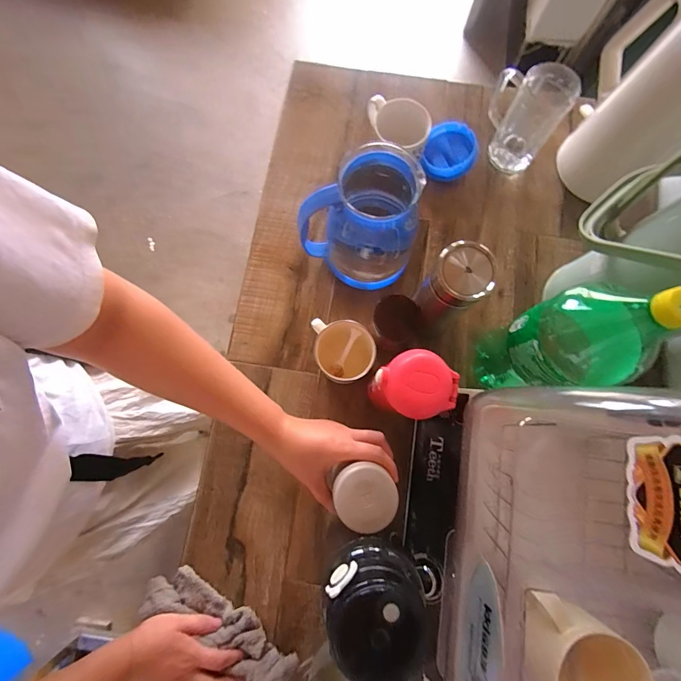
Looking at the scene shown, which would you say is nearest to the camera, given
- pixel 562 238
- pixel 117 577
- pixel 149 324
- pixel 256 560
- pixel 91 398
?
pixel 149 324

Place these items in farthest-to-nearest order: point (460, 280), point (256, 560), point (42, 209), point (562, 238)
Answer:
point (562, 238), point (256, 560), point (460, 280), point (42, 209)

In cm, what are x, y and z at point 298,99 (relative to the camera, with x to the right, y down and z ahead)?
(-7.9, -45.6, 68.5)

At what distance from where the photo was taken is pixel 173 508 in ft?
2.338

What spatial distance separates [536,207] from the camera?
645 mm

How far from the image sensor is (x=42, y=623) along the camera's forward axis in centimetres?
111.8

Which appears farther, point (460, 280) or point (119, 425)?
point (119, 425)

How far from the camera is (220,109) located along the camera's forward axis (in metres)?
1.551

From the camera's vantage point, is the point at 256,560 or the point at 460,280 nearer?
the point at 460,280

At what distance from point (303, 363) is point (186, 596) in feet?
1.186

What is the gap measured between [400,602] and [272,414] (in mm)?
211

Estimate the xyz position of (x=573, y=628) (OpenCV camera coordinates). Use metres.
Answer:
(0.216, 0.268, 0.337)

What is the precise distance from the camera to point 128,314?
0.332m

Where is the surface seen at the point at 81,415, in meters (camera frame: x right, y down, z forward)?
(-0.307, 0.089, 0.431)

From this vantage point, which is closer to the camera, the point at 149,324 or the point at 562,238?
the point at 149,324

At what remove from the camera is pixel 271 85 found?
60.50 inches

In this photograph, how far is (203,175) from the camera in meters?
1.482

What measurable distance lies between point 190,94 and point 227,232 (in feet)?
2.159

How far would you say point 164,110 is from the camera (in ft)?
5.002

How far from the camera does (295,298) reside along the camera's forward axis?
0.612m

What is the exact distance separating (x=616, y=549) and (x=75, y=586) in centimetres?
150.1

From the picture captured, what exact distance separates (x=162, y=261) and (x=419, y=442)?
1.242 metres

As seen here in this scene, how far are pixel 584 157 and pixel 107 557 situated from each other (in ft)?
3.195
